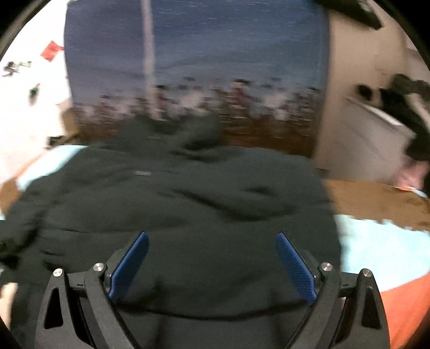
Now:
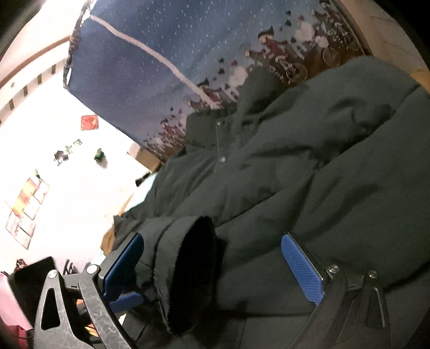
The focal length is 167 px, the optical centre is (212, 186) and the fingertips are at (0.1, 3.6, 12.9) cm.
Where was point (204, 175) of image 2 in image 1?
[120, 178]
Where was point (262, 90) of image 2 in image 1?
[208, 137]
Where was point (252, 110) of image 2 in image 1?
[188, 146]
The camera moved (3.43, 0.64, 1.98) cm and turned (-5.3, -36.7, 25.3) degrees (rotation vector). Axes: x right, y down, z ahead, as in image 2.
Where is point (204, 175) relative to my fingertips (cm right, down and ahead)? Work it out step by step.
In image 1: (120, 178)
Lens distortion: too large to triangulate
Depth by eye ≈ 26.6 cm
Right of the camera = (x − centre x) × depth / focal length = (204 − 212) × 26.6 / 167 = -1.3 cm
Down from the camera = (y − centre y) × depth / focal length = (175 − 186) × 26.6 / 167 = -1.8 cm
Offset = (right, down, depth) − fingertips = (-1.3, -1.8, 26.6) − (0.1, 3.6, 12.9) = (-1.4, -5.4, 13.7) cm
Between the fingers? no
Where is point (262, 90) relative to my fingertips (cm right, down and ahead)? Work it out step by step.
In image 1: (208, 137)
Lens distortion: too large to triangulate
Depth by eye ≈ 22.9 cm
Right of the camera ≈ 8.1 cm
Down from the camera ≈ -15.7 cm
Offset = (right, down, depth) − fingertips = (8.1, -15.7, 22.9) − (0.1, 3.6, 12.9) = (8.0, -19.3, 10.0) cm
Between the fingers? no
